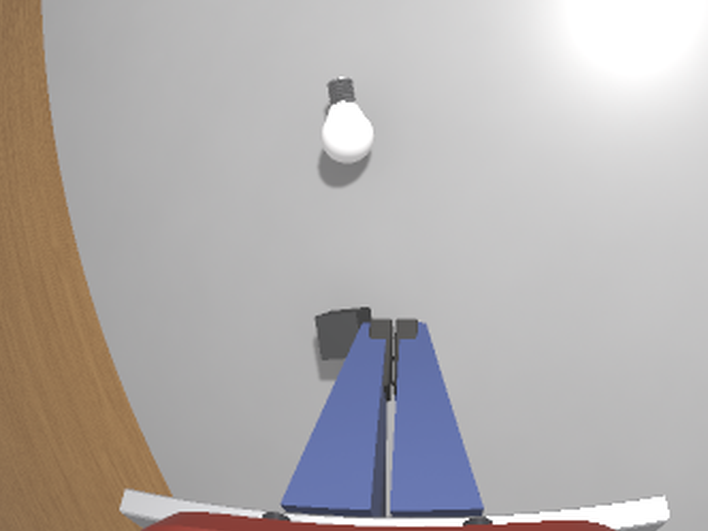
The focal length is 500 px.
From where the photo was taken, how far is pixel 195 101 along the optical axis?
11.84 inches

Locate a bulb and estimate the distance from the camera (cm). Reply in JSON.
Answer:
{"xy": [346, 124], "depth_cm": 23.9}

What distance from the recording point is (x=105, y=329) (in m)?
0.337

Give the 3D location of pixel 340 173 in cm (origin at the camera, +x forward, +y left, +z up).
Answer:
(26.9, 0.8, 4.9)

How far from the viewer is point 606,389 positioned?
227 millimetres

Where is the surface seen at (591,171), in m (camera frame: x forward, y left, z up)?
(0.224, -0.116, 0.046)

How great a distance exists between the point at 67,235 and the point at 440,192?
1.566 m

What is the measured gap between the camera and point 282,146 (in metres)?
0.280

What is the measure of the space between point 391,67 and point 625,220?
0.148 metres

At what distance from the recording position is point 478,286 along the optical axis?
0.809 ft

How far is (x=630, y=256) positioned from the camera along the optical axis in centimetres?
22.0

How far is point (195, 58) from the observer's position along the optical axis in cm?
30.0

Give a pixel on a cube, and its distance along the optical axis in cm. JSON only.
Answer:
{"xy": [340, 331], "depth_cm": 24.9}

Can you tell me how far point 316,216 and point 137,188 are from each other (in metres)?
0.138

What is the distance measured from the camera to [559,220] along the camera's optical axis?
0.231 metres
